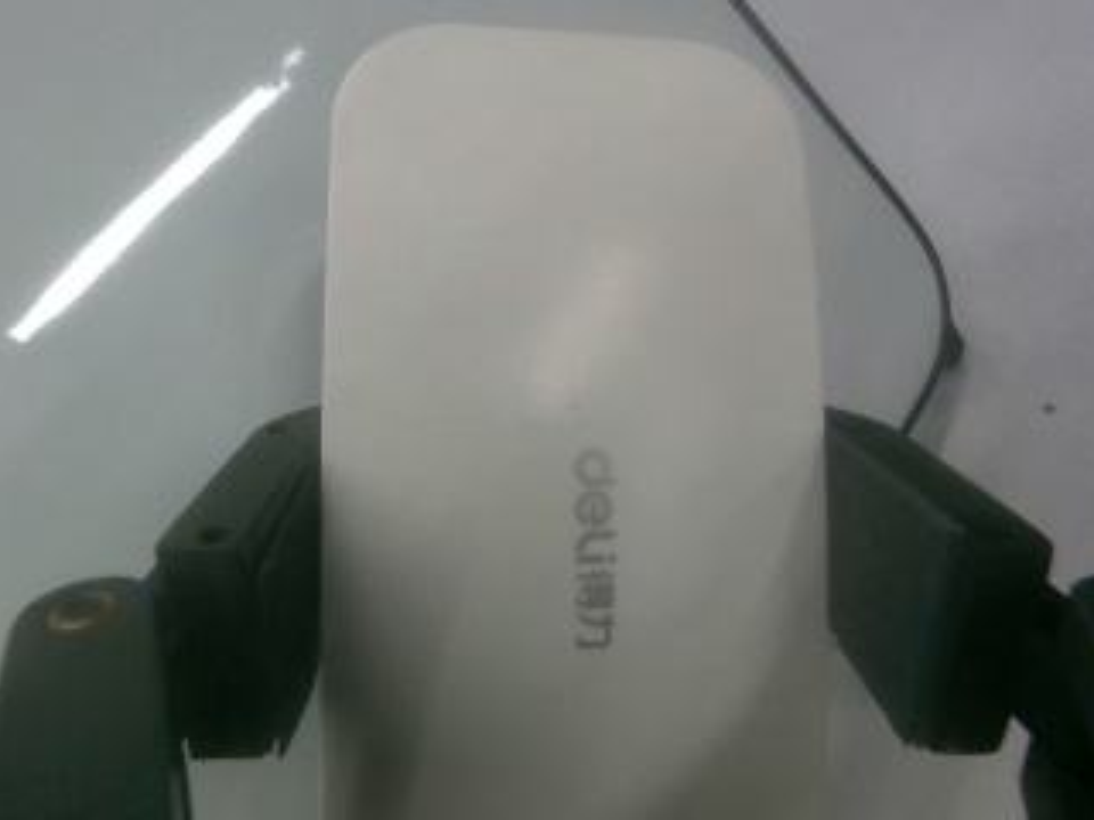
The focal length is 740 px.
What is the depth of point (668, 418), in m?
0.087
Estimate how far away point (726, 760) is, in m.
0.083
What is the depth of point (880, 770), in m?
0.169
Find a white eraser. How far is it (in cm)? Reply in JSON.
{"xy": [576, 425], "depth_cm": 8.6}
